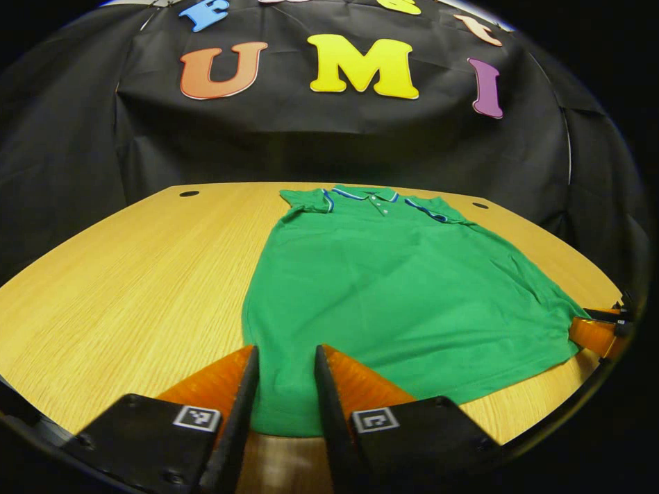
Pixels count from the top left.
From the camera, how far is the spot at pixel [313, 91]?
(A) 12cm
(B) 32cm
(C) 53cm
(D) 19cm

C

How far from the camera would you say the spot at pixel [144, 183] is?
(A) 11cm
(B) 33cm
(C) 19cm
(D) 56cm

D

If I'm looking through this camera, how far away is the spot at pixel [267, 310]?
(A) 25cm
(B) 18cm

B

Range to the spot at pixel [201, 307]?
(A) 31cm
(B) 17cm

B

